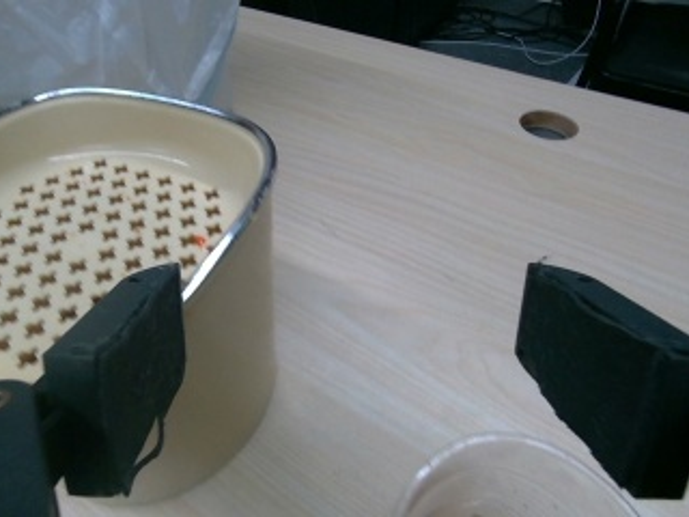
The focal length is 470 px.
> In three-dimensional space, how far apart are point column 571, row 233 and the perforated insert located at column 57, row 248 (cm)? Leave out the unit.
31.9
> In three-dimensional space, how far apart are point column 82, row 104 and point column 685, row 46 (cm)? Leave out the unit.
121.7
> In three-dimensional space, how far apart are point column 631, row 477 and point column 476, row 373 (cm)? Leave out the unit.
19.7
